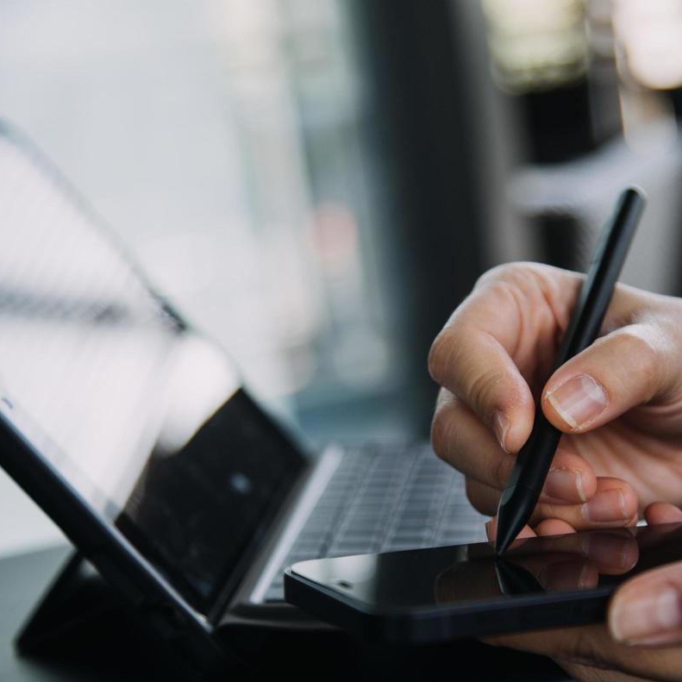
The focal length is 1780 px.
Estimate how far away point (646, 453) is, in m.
0.651
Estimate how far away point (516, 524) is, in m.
0.527
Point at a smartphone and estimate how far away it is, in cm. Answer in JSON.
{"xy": [505, 580], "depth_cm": 47.6}
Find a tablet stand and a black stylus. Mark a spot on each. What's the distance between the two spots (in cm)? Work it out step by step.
Tablet stand: pixel (65, 606), depth ≈ 59.9 cm
Black stylus: pixel (572, 345), depth ≈ 57.9 cm
Gap across the image ≈ 19.2 cm
Depth gap = 59.9 - 57.9 = 2.0 cm
Total distance = √(gap across the image² + depth gap²) = √(19.2² + 2.0²) = 19.3 cm
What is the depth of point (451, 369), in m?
0.572
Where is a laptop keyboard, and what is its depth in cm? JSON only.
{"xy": [385, 507], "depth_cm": 64.1}
